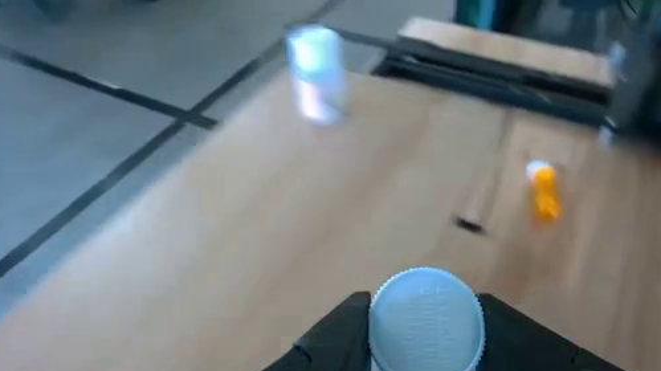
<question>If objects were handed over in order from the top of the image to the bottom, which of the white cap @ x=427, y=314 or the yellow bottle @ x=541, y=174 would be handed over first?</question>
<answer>The yellow bottle.</answer>
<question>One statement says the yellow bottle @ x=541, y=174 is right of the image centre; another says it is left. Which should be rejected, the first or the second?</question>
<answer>The second.</answer>
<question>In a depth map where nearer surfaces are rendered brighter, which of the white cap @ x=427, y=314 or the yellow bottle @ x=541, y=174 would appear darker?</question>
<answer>The yellow bottle.</answer>
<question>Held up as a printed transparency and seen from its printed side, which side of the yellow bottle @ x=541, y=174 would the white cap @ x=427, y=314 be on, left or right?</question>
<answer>Left.</answer>
